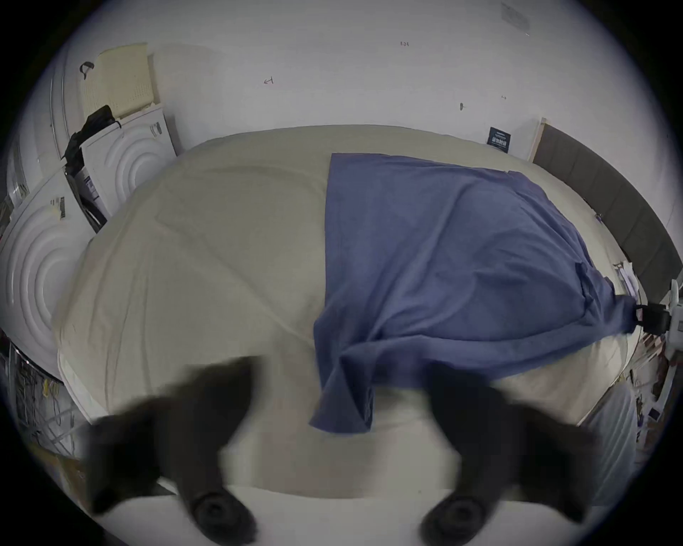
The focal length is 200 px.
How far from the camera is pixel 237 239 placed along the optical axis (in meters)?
0.234

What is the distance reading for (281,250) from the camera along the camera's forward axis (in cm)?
22.0

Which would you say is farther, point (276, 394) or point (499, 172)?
point (499, 172)

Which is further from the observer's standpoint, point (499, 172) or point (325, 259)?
point (499, 172)

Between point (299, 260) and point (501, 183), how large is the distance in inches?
19.30

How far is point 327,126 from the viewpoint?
75.7cm

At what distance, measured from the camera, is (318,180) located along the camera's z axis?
1.077 ft

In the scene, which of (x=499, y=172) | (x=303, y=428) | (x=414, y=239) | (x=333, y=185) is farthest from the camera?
(x=499, y=172)

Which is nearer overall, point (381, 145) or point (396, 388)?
point (396, 388)

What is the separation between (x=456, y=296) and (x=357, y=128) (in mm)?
816

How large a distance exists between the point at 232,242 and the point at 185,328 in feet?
0.395

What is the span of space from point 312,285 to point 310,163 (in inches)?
12.51

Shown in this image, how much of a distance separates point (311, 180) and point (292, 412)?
33.7 cm

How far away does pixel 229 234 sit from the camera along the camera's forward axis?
24.1cm

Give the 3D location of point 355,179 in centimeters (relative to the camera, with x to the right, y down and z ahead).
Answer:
(2.2, -16.0, 31.8)

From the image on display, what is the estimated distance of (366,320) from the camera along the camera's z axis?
0.167 meters

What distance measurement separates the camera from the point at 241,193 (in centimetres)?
31.1

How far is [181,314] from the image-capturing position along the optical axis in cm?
16.8

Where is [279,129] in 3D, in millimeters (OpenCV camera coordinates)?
(-300, -689, 770)

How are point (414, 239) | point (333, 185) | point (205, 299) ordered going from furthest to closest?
1. point (333, 185)
2. point (414, 239)
3. point (205, 299)

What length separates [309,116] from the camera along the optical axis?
2.567 feet

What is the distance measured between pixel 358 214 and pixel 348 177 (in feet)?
0.367

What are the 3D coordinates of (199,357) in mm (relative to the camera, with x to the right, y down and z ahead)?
(-130, 76, 143)
